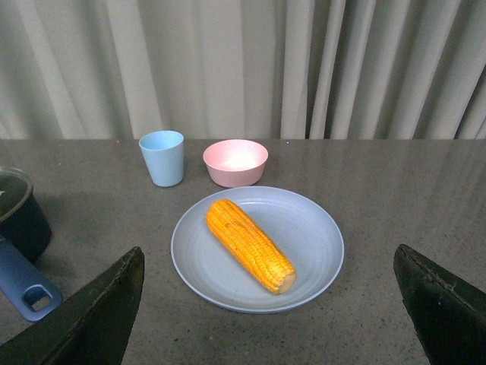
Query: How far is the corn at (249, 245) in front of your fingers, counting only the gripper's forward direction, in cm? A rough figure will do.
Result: 21 centimetres.
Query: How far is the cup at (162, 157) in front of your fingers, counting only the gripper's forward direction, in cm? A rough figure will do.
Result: 38 centimetres.
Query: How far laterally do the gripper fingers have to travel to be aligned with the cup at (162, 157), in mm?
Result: 145 millimetres left.
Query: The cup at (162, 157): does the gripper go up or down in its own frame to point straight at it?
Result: Down.
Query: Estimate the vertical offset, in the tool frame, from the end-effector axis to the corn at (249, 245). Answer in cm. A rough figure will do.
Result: 18 centimetres down.
